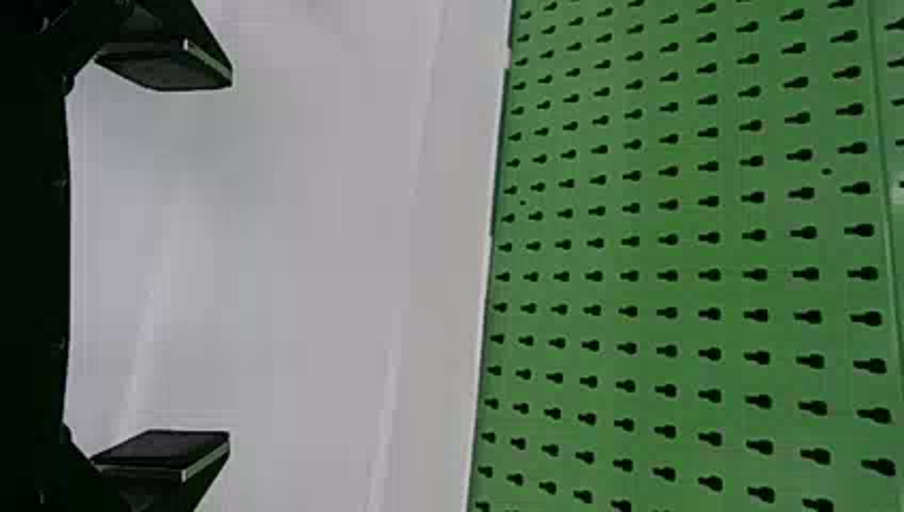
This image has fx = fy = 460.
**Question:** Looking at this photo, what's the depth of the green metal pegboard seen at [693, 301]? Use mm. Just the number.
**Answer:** 584

